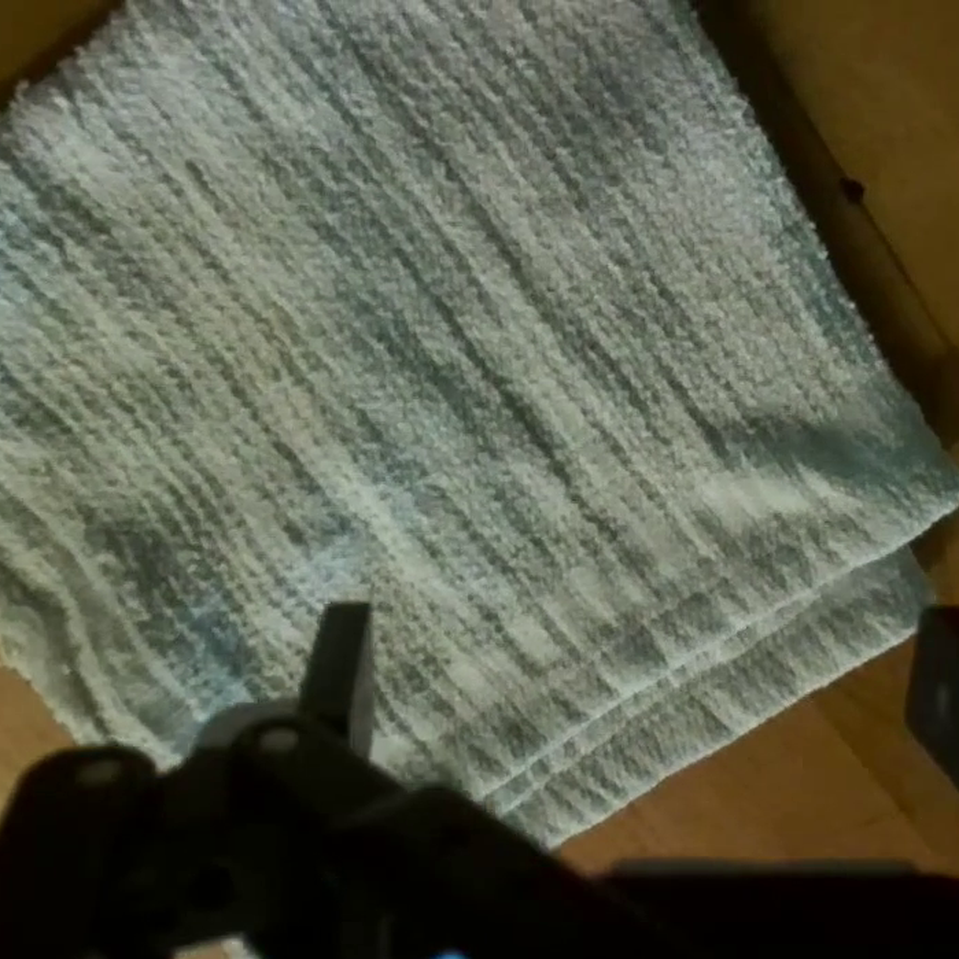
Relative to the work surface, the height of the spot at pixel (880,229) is 0.000 m.
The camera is 0.226 m above the work surface.
